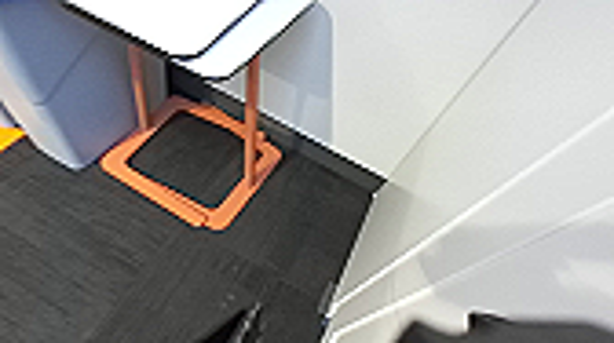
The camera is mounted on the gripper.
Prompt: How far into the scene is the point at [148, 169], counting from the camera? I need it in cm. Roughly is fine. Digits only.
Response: 113

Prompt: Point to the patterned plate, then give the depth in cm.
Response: Not in this picture.

